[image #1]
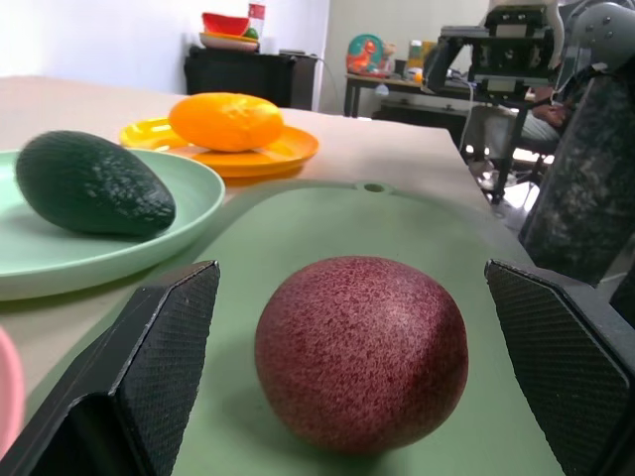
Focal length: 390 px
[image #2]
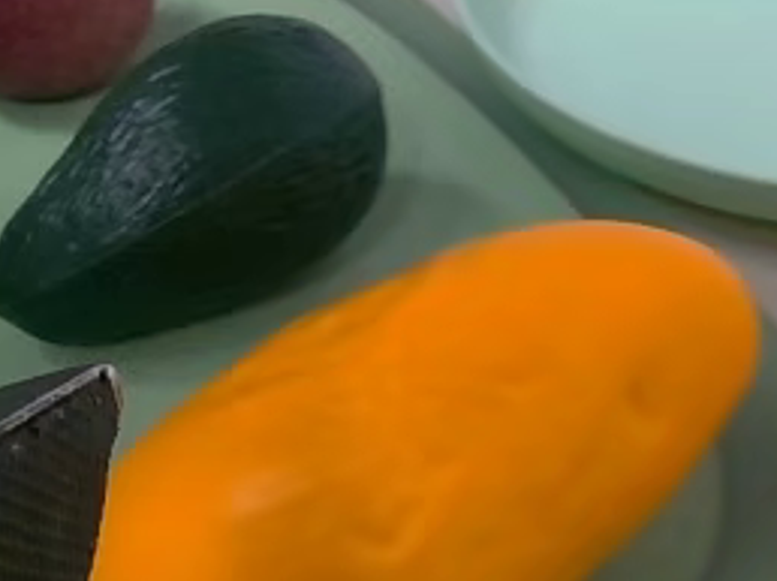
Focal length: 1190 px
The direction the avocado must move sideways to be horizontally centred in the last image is right.
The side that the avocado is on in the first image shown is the left.
